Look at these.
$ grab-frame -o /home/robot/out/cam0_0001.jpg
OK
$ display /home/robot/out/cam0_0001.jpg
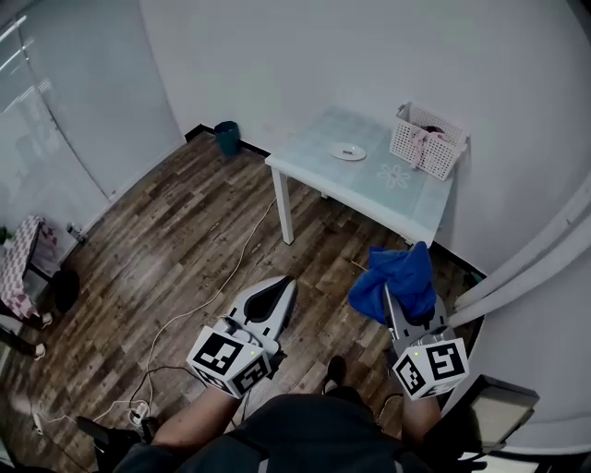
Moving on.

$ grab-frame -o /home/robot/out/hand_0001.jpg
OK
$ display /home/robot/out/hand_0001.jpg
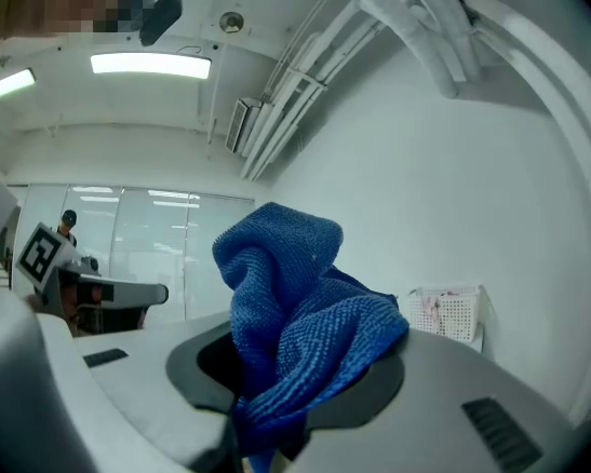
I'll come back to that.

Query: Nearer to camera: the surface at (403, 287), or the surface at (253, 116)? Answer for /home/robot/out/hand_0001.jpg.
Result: the surface at (403, 287)
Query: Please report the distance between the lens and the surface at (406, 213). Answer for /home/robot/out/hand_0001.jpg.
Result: 91 cm
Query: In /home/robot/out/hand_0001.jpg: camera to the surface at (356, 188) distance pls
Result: 126 cm
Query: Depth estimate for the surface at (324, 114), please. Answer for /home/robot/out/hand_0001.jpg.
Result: 153 cm
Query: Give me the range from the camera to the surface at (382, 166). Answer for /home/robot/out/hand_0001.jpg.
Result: 103 cm
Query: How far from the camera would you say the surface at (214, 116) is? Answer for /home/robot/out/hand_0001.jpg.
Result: 195 cm
